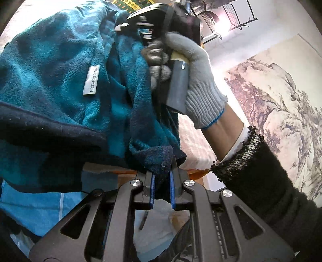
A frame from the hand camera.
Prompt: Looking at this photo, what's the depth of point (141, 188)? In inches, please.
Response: 3.0

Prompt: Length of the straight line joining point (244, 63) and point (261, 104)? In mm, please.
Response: 592

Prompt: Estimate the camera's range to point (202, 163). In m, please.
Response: 0.390

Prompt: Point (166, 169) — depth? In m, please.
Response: 0.095

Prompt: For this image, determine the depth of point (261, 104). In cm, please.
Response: 92.6

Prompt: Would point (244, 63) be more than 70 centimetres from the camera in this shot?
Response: Yep

